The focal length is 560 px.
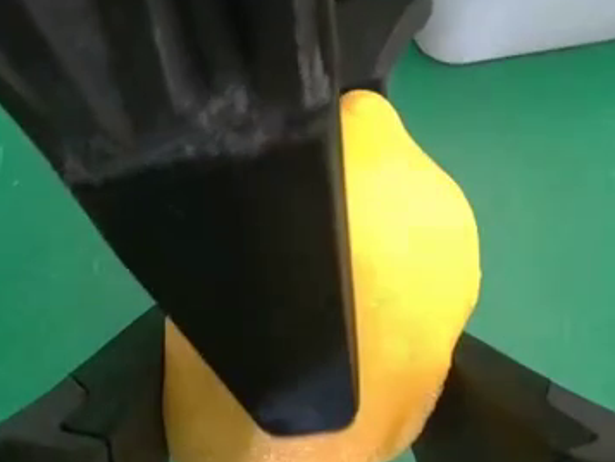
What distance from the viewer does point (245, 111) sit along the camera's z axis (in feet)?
0.169

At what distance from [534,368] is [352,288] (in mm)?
237

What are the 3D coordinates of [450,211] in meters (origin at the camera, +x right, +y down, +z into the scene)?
(0.020, -0.003, 0.081)

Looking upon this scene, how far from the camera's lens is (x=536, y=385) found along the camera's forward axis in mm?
78

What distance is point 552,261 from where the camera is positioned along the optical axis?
11.46 inches

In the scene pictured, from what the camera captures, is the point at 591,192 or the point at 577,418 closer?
the point at 577,418

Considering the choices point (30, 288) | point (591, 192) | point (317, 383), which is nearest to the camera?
point (317, 383)

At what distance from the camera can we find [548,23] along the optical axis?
12.10 inches

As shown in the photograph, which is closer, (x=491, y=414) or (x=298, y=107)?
(x=298, y=107)

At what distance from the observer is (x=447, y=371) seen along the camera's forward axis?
8.6 cm

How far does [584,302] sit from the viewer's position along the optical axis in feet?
0.929

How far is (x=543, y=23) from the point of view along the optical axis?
12.07 inches

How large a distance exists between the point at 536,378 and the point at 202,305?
4.8cm

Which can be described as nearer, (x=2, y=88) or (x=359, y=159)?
(x=2, y=88)

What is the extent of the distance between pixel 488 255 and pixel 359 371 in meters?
0.230

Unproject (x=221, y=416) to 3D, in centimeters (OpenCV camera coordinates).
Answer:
(-1.2, 2.6, 7.8)

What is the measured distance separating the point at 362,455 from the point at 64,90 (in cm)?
6.5

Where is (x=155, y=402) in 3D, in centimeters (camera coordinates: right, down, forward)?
(-2.2, 2.4, 7.7)

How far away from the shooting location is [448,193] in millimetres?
82

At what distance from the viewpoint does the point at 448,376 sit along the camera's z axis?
0.282 feet

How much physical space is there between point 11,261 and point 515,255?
0.264 metres

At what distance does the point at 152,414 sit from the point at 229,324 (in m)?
0.024

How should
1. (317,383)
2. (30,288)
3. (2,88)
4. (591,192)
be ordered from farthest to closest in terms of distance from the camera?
(591,192), (30,288), (317,383), (2,88)
